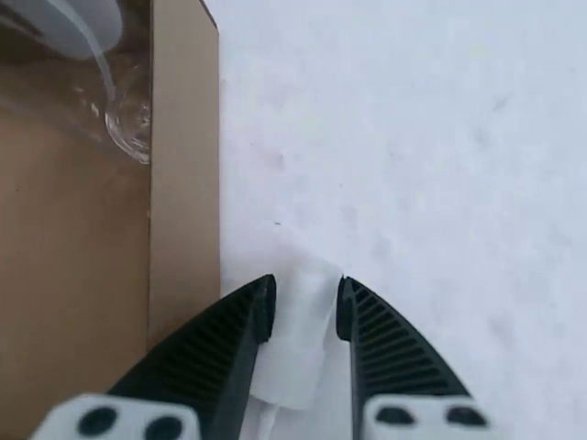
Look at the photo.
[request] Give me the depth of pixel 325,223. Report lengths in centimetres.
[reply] 14 centimetres.
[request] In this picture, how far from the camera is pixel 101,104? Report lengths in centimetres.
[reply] 16 centimetres.
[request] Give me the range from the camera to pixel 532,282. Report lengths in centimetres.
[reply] 13 centimetres.
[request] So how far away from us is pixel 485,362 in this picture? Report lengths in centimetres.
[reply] 13 centimetres.
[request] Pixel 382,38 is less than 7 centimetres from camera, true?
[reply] No.
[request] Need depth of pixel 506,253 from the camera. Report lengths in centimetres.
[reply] 13 centimetres.
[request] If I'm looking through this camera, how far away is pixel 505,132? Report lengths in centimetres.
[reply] 14 centimetres.
